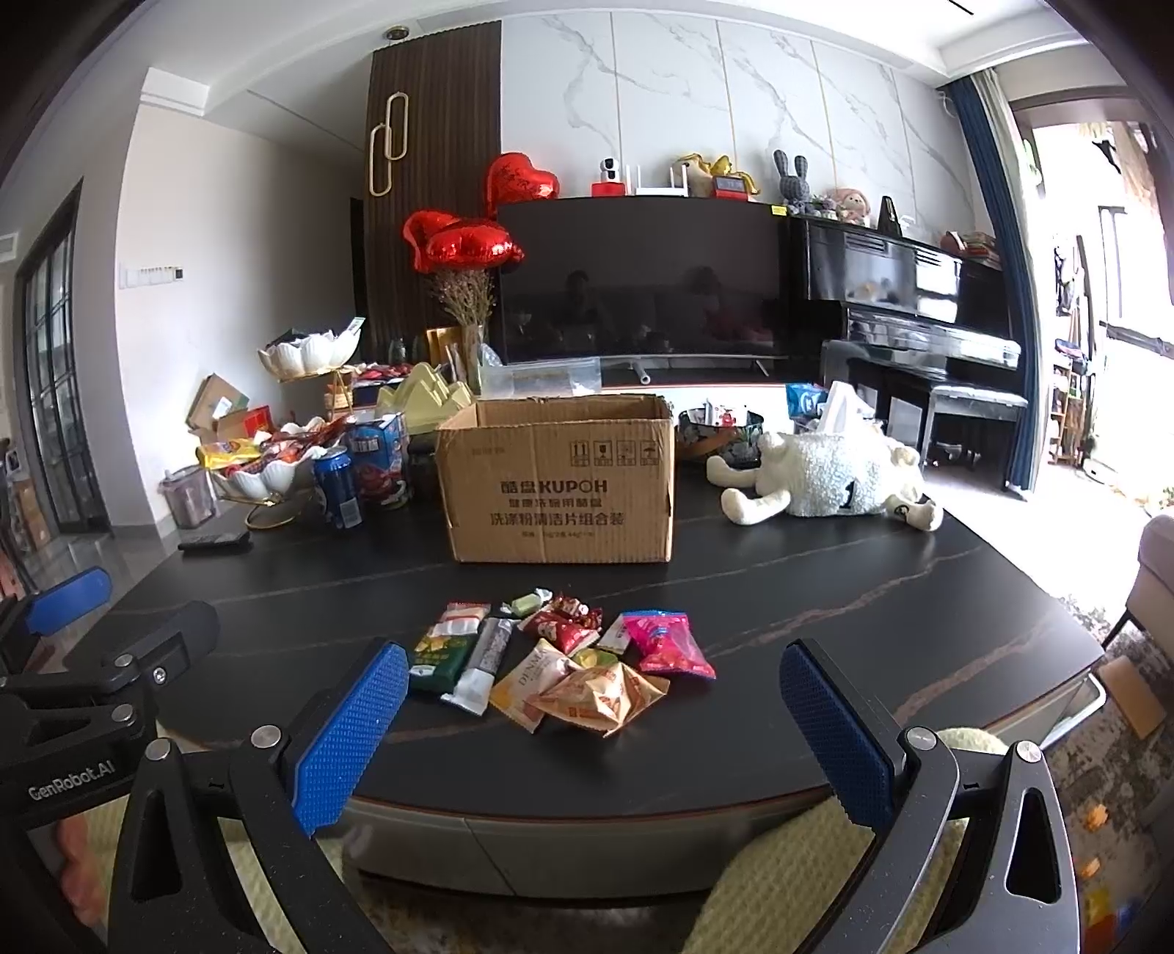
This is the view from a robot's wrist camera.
### Looking from the bottom of the picture upward, is the orange packet @ (602, 694) seen later than the white plush sheep?
no

### Would sliding the orange packet @ (602, 694) a little leftward in the image bring it nearer to the white plush sheep?
no

### If the arm drove the camera straight at either of the white plush sheep or the orange packet @ (602, 694) at the same speed, which would leave less time to stop before impact?
the orange packet

### A scan reads the image's pixels row by row starting from the top. Which does it reach first, the white plush sheep or the orange packet @ (602, 694)?
the white plush sheep

### If the image were flipped left-to-right, on which side of the white plush sheep would the orange packet @ (602, 694) be, right or left?
right

